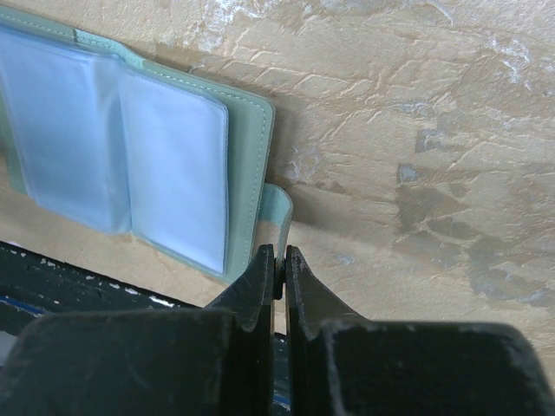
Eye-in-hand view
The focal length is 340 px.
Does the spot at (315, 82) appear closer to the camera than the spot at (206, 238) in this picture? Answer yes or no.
Yes.

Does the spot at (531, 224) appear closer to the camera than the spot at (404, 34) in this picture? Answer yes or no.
No.

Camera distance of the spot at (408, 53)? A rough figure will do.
About 12cm.

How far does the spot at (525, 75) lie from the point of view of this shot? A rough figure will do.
About 11cm.

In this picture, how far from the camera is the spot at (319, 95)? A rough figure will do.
About 13cm.

